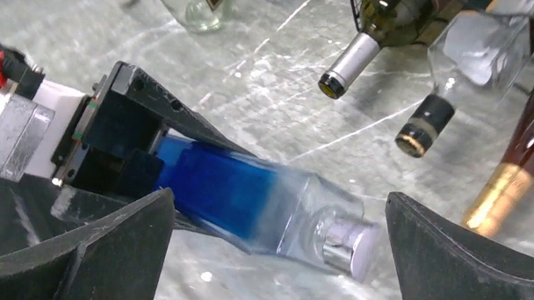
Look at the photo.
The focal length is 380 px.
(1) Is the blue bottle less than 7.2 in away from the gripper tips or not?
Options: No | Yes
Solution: Yes
